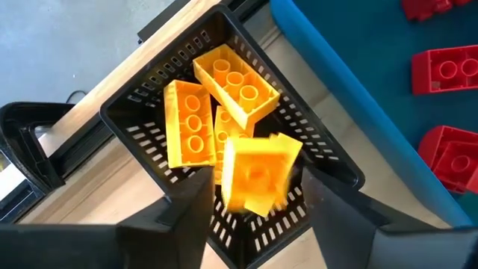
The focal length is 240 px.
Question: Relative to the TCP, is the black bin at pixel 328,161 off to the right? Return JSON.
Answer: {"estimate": true}

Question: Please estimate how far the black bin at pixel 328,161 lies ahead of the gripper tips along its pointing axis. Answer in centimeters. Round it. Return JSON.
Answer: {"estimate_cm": 7}

